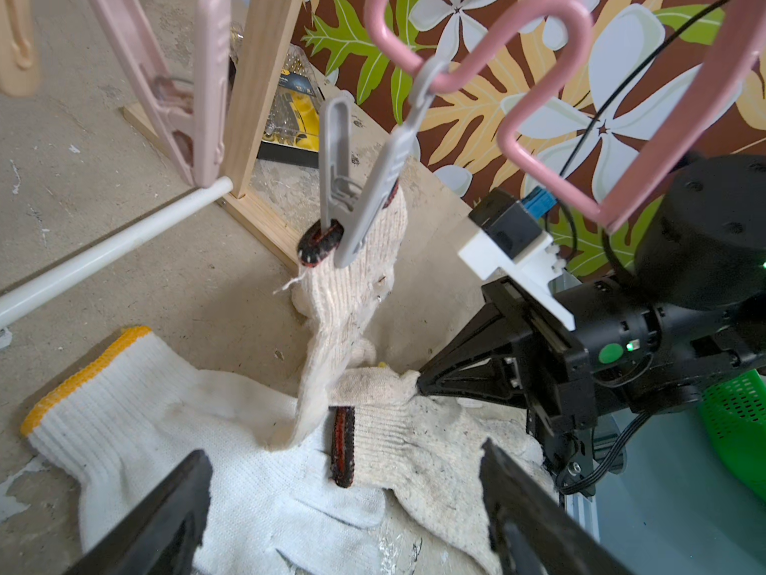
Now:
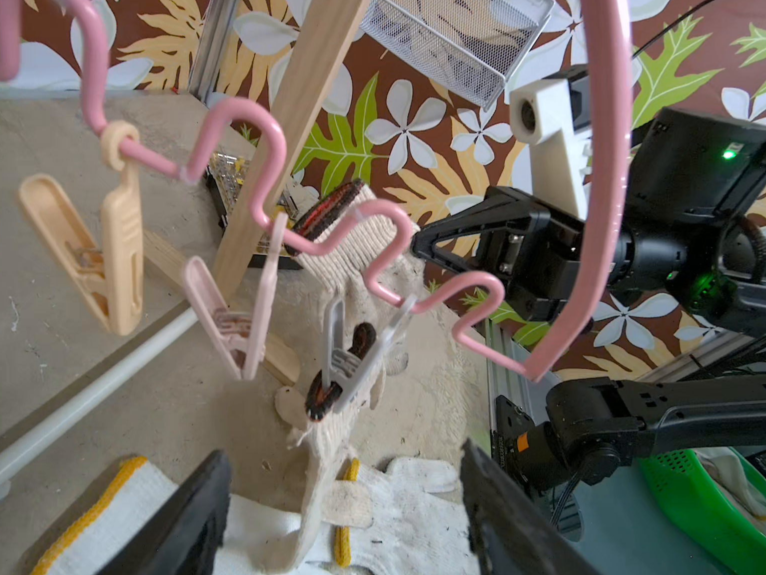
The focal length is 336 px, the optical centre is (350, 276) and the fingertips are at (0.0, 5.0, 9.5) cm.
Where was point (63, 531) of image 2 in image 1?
[60, 383]
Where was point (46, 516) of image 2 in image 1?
[48, 370]
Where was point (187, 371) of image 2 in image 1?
[198, 254]
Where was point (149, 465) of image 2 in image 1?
[153, 336]
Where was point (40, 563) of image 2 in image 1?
[36, 408]
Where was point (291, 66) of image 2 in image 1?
out of view
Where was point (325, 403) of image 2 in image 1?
[321, 244]
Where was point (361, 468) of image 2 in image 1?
[380, 364]
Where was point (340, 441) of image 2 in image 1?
[348, 313]
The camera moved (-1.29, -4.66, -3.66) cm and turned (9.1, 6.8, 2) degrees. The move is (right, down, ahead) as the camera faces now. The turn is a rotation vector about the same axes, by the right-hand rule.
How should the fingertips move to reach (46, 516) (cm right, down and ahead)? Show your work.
Match in image 1: (48, 370)
Lens distortion: small
With the camera's turn undone = (48, 370) rotated by (-9.1, -6.8, -2) degrees = (-53, 462)
Shift in x = -53 - 46 = -99 px
Pixels from centre = -53 - 350 = -403 px
Depth = (focal length * move right - pixels from centre * move ahead) / shift = (336 * (-1.29) - (-403) * (-3.66)) / (-99) = (-433.44 - 1474.98) / (-99) = -1908.42 / (-99) = 19.3 cm
Right of the camera: about -17.5 cm
Down from the camera: about 13.0 cm
From the fingertips = (right, down, depth) - fingertips = (-17.5, 13.0, 19.3) - (0.0, 5.0, 9.5) = (-17.5, 8.0, 9.8) cm
Between the fingers? no
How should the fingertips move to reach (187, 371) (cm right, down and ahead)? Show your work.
Match in image 1: (198, 254)
Lens distortion: small, but non-square pixels can throw off triangulation
Depth: about 29.1 cm
Right of the camera: about -14.2 cm
Down from the camera: about 7.7 cm
From the fingertips = (right, down, depth) - fingertips = (-14.2, 7.7, 29.1) - (0.0, 5.0, 9.5) = (-14.2, 2.7, 19.6) cm
Between the fingers? no
